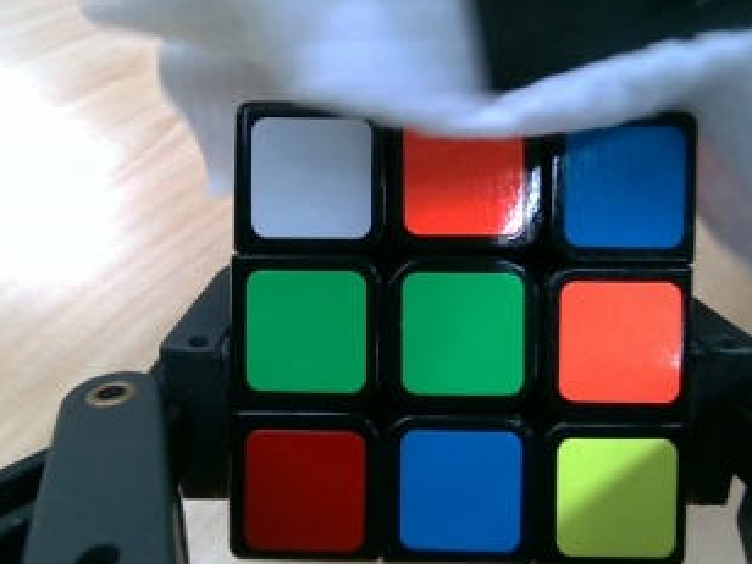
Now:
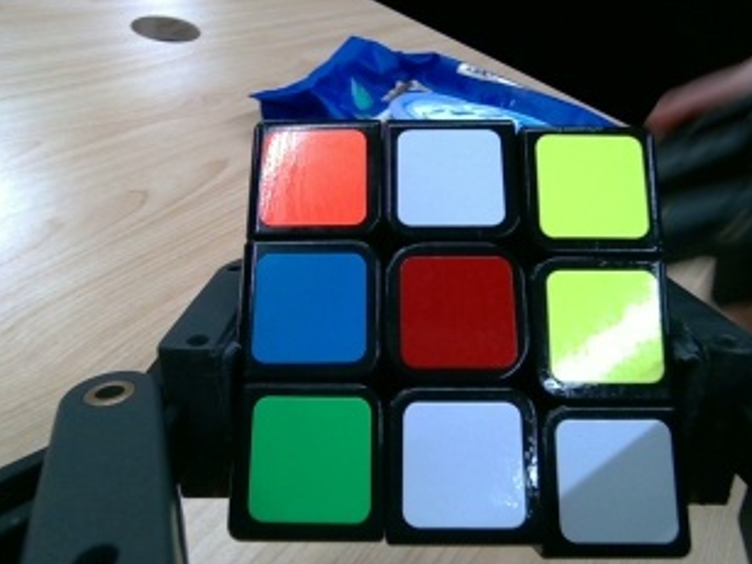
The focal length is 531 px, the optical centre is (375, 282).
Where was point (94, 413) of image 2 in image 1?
on the gripper
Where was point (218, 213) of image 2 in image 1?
[166, 175]
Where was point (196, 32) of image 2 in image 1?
out of view
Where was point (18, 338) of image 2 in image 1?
out of view
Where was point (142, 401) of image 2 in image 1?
on the gripper
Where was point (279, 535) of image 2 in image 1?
on the gripper
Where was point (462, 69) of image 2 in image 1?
out of view
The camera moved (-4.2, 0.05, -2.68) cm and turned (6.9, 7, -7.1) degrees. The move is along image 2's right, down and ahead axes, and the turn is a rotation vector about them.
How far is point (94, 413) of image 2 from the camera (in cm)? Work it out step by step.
In image 1: it moves with the camera, so can't triangulate
Depth by eye ≈ 6.7 cm
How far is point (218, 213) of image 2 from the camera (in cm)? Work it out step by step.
In image 1: (166, 175)
Lens distortion: small
Without the rotation = (166, 175) rotated by (-6.9, -7, 7.1) degrees = (104, 206)
Disparity in x = 104 - 218 = -114 px
Pixels from centre = 104 - 375 = -271 px
Depth = (focal length * move right - pixels from centre * move ahead) / disparity = (531 * (-4.2) - (-271) * (-2.68)) / (-114) = (-2230.2 - 726.28) / (-114) = -2956.48 / (-114) = 25.9 cm
